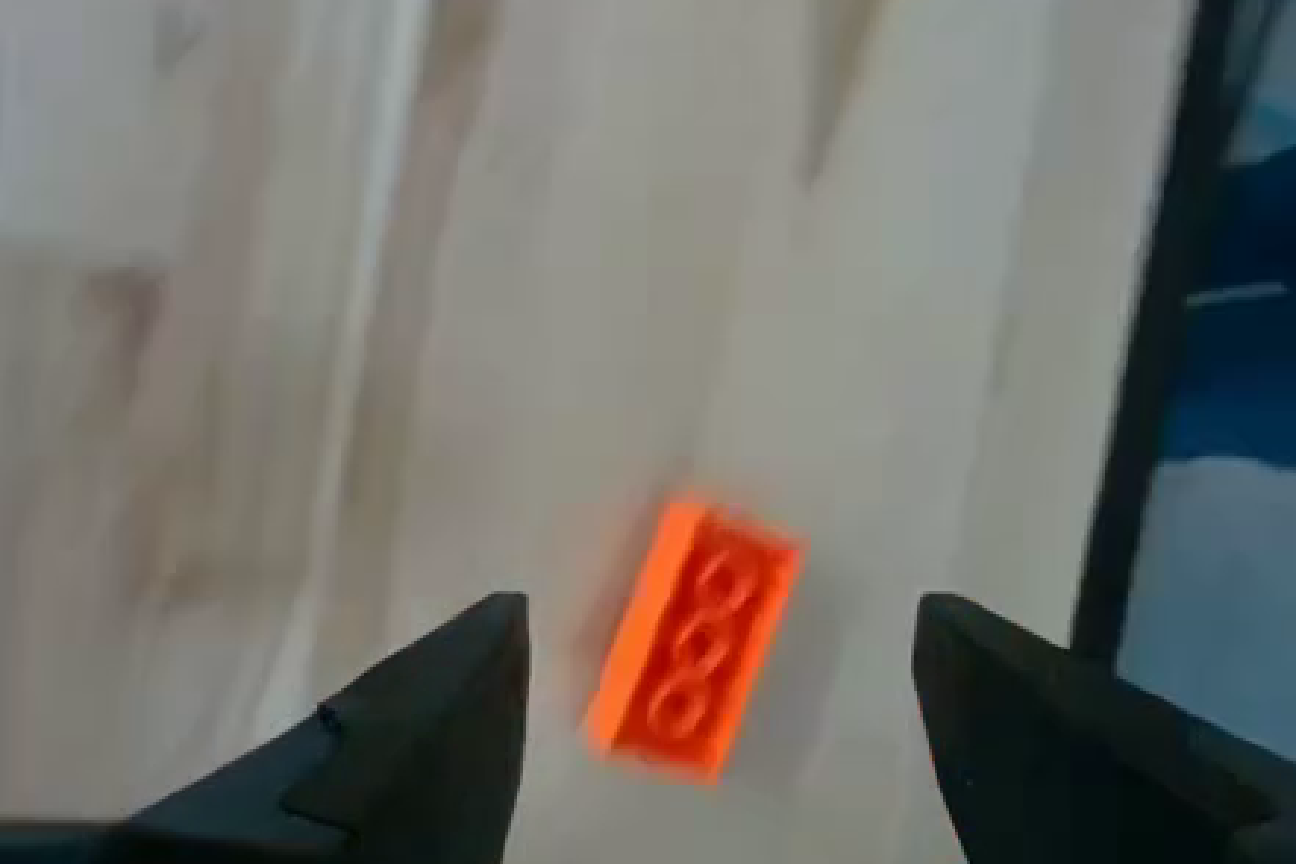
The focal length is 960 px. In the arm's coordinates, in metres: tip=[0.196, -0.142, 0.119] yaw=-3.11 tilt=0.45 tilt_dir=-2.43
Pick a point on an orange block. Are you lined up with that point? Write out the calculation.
Orange block: at (721, 568)
Where the gripper would land: (505, 518)
Offset right in the image ≈ 0.052 m
Offset up in the image ≈ -0.014 m
Image right, in the arm's axes = (cos(yaw), sin(yaw)) = (cos(-3.11), sin(-3.11)) = (-1.000, -0.032)
Image up, in the arm's axes = (-sin(yaw), cos(yaw)) = (0.032, -1.000)
Move = offset right × image right + offset up × image up = 0.052 × (-1.000, -0.032) + (-0.014) × (0.032, -1.000) = (-0.052, 0.012) m
Goal = tip + move = (0.196, -0.142) + (-0.052, 0.012) = (0.144, -0.130) m
Distance to move = √((-0.052)² + 0.012²) = 0.053 m
Lined up (within 0.02 m)? 0.053 ≥ 0.02, so no
